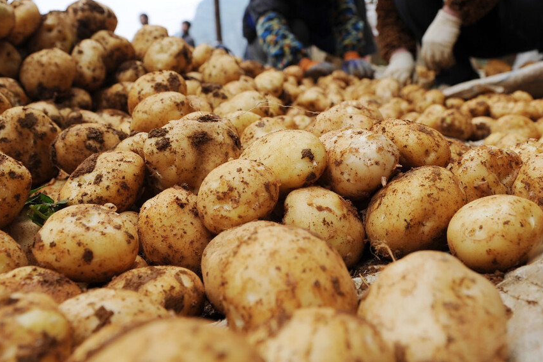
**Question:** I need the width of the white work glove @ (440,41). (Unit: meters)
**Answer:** approx. 0.09 metres

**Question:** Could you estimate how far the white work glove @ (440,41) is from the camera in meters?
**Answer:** approx. 1.52 metres

